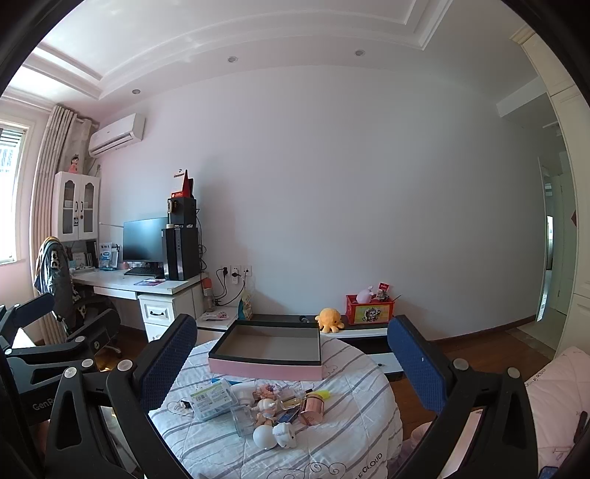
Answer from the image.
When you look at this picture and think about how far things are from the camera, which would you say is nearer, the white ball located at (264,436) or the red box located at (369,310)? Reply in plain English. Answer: The white ball is closer.
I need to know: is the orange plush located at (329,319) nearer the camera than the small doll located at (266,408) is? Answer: No
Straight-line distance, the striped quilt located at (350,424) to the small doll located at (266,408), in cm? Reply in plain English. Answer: About 16.4 cm apart.
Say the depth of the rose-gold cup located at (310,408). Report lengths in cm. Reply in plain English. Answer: Looks like 32.9 cm.
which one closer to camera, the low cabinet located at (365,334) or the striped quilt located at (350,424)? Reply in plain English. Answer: The striped quilt.
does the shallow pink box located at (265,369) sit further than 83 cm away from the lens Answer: No
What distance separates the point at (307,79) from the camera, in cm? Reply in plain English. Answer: The point at (307,79) sits about 170.8 cm away.
